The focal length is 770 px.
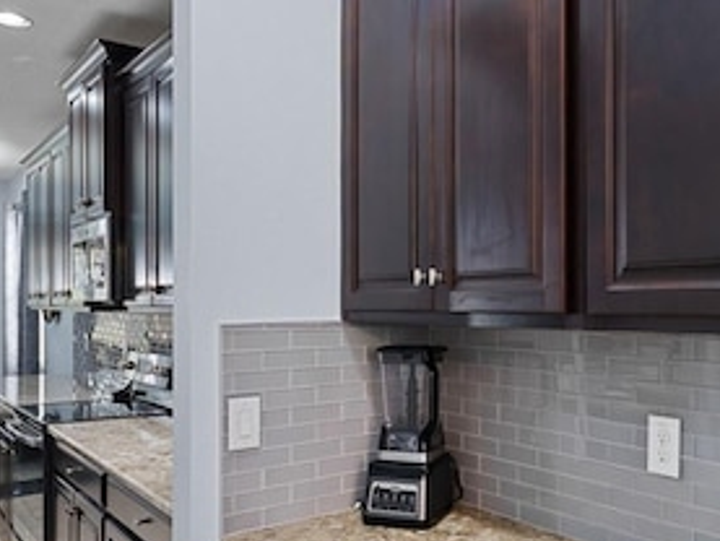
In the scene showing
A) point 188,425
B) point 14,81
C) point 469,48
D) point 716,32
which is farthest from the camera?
point 14,81

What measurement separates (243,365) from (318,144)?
0.59m

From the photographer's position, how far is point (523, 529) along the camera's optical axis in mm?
1790

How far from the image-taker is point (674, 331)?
1.14 meters

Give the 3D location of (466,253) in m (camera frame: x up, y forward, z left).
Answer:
(0.03, 1.56, -0.22)

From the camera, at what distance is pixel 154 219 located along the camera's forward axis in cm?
344

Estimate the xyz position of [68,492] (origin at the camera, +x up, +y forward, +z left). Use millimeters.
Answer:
(-853, 3135, 1078)

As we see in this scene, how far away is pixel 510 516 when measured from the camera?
187 centimetres

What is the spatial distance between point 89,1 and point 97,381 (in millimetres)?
2467

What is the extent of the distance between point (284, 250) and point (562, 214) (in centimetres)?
84

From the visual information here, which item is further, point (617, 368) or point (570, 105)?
point (617, 368)

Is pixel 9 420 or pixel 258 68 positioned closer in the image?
pixel 258 68

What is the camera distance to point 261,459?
191 centimetres

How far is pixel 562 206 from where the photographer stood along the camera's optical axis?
133 centimetres

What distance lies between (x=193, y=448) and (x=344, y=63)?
1011 mm

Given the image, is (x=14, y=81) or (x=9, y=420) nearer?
(x=9, y=420)

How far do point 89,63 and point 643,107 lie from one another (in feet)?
10.7

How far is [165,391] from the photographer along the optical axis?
153 inches

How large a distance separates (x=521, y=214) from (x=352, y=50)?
0.78 m

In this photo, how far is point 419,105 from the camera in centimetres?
172

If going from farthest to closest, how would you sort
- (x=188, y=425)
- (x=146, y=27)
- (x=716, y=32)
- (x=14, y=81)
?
(x=14, y=81), (x=146, y=27), (x=188, y=425), (x=716, y=32)

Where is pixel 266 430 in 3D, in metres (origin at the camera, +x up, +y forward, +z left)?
(-0.39, 1.91, 0.21)

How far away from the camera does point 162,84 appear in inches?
131
